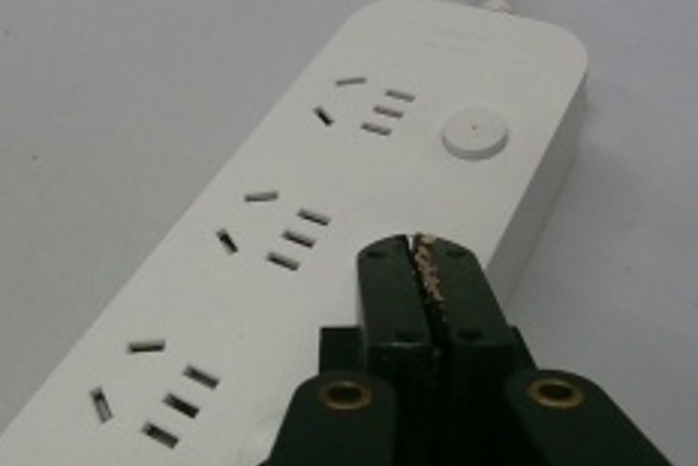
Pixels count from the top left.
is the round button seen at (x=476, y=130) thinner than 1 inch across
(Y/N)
Y

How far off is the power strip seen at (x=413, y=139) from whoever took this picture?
6.0 inches

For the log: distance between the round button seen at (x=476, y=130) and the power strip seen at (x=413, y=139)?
0.6 inches

